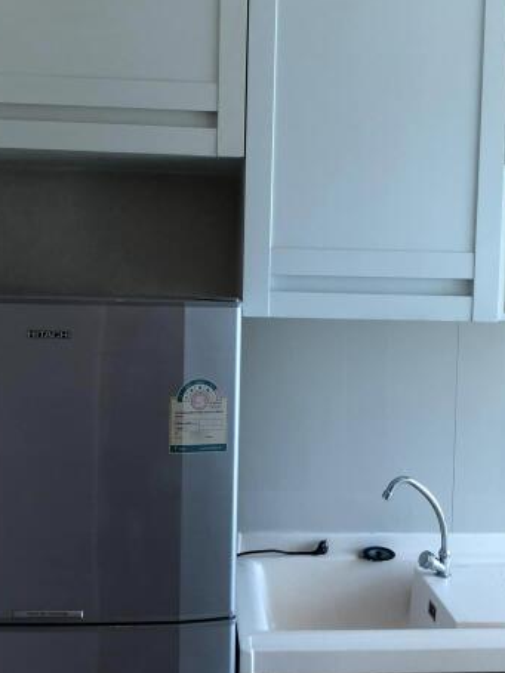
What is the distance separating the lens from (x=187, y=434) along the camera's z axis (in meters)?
1.39

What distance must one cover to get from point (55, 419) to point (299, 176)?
2.32ft

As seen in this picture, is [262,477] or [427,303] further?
[262,477]

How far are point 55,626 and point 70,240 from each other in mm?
967

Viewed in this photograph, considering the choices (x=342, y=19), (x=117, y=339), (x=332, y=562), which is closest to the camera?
(x=117, y=339)

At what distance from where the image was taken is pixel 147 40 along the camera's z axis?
1.62 metres

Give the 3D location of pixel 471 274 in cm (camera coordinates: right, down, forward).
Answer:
(47, -13, 171)

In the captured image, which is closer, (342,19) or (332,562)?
(342,19)

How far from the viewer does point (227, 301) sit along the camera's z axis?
4.65 ft

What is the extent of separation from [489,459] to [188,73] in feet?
4.02

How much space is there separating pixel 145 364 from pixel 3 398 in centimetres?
25

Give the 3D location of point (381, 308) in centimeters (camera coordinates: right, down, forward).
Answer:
(28, -6, 171)

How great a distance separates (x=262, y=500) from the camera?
2.05 metres

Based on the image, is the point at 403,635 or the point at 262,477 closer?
the point at 403,635

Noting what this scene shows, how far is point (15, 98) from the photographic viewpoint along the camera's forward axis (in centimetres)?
162

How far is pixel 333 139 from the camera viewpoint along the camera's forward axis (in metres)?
1.67

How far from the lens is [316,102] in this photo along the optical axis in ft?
5.44

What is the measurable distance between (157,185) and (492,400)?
1020 mm

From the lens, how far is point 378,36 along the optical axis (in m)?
1.66

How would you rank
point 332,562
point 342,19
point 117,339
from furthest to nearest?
point 332,562 → point 342,19 → point 117,339

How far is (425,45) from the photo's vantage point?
5.47 feet

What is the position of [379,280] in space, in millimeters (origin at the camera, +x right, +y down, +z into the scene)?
(274, -121, 1718)

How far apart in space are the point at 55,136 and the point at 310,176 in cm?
53
